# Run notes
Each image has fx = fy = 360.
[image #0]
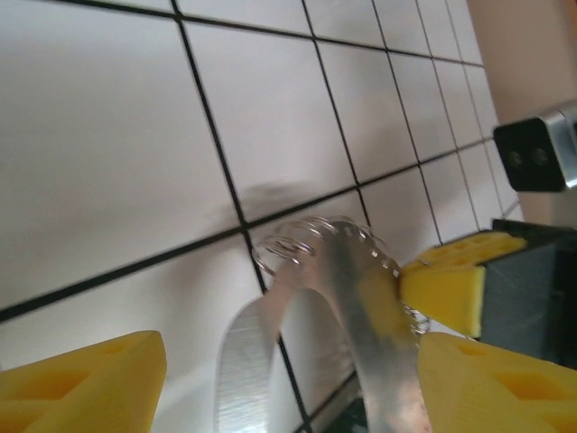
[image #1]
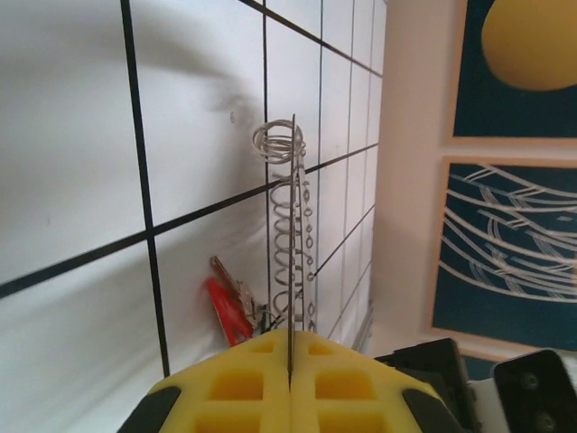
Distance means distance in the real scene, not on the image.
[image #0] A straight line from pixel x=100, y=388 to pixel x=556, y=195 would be 25 inches long.
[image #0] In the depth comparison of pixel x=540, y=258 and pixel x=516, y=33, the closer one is pixel x=540, y=258.
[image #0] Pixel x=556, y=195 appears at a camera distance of 21 inches.
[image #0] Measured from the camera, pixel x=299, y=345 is 7 inches away.
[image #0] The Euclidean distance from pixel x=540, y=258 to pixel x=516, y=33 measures 20 inches.
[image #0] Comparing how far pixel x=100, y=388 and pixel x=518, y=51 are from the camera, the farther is pixel x=518, y=51.
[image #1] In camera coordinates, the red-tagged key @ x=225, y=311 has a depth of 7 inches.
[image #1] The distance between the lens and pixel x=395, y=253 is 26 inches.
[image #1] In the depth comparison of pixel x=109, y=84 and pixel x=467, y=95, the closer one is pixel x=109, y=84.
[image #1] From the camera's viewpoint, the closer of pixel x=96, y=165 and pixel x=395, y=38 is pixel x=96, y=165.
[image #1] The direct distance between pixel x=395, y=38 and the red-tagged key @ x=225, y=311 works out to 22 inches.
